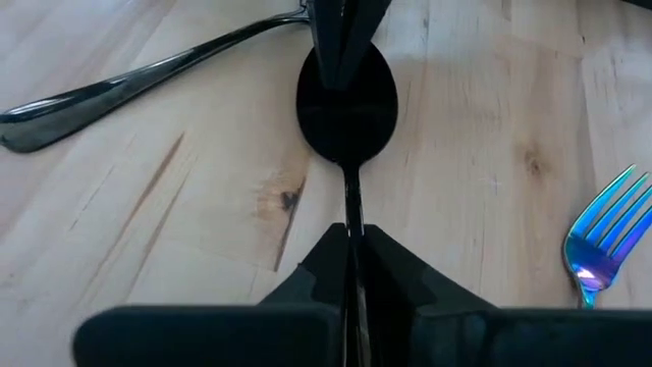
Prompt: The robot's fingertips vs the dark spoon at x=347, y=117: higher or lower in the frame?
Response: lower

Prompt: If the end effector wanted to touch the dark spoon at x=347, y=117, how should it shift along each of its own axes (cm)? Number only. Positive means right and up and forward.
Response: [-0.1, 3.2, 4.4]

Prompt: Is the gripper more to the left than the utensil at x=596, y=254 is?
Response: yes

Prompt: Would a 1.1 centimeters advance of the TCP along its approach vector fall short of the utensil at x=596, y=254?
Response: yes

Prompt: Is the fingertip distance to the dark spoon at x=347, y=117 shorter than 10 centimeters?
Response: yes

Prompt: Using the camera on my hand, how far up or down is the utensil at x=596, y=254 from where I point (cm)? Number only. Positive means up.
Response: -2.1

